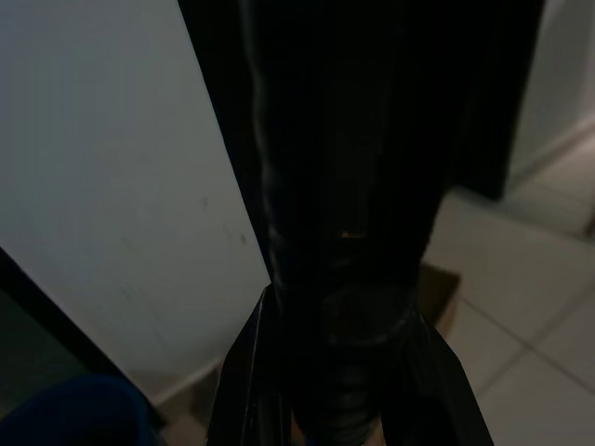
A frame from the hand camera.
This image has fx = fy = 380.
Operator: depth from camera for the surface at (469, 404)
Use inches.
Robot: The depth is 2.5in.
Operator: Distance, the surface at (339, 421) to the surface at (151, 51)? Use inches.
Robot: Roughly 19.5in.
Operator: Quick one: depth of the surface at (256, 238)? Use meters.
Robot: The camera is 0.694m from the surface at (256, 238).
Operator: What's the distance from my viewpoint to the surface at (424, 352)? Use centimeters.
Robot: Depth: 6.9cm.
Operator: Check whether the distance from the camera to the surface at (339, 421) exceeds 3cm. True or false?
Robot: True.
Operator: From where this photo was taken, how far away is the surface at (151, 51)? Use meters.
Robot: Close to 0.457m.
